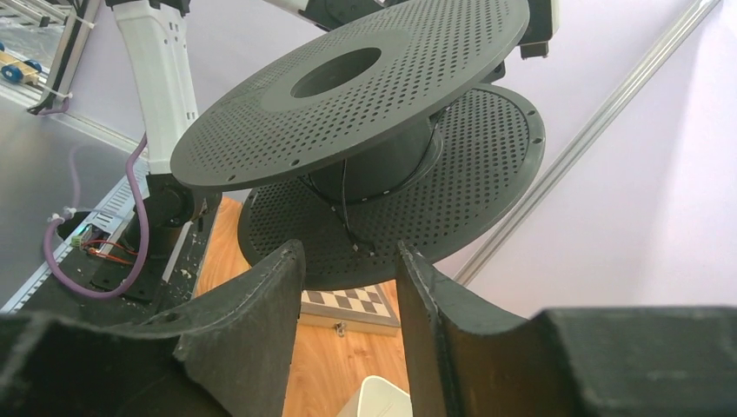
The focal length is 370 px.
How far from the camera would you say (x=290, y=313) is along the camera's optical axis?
0.12 m

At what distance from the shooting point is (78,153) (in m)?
0.61

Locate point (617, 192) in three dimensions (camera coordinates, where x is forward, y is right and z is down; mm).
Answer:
(815, 557, -31)

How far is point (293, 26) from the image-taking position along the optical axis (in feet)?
2.30

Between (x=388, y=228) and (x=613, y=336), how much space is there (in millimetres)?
147

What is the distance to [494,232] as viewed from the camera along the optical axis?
3.364 feet

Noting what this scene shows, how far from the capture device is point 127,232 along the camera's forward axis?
19.15 inches

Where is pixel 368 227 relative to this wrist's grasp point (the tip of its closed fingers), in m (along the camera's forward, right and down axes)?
(0.035, 0.008, -0.008)

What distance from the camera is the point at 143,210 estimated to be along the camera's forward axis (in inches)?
17.48

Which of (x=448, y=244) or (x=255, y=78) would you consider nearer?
(x=448, y=244)

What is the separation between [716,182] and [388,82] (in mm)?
814

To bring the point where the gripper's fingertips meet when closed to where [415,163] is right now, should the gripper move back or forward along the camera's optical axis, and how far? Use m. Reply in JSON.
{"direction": "forward", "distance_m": 0.053}

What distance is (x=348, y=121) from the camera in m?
0.14

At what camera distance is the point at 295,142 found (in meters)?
0.14

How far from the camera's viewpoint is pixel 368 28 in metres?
0.23

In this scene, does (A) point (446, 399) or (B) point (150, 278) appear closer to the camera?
(A) point (446, 399)

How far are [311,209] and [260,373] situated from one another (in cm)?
13.4

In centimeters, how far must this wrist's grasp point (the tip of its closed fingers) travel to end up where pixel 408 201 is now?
5.2

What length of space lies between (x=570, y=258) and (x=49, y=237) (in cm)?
93.8

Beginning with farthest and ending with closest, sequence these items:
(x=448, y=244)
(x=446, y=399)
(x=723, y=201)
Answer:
(x=723, y=201), (x=448, y=244), (x=446, y=399)

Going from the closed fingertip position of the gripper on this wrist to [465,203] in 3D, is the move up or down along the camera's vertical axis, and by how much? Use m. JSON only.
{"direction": "up", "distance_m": 0.019}

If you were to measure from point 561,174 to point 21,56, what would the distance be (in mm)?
1235

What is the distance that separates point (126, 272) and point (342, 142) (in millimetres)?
460

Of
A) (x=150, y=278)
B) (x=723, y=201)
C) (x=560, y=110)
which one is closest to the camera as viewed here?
(x=150, y=278)

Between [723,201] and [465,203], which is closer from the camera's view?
[465,203]

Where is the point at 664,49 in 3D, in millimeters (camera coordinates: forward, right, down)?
(836, 679, -356)

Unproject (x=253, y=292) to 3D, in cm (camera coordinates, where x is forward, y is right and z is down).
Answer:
(9.3, -2.8, 2.2)
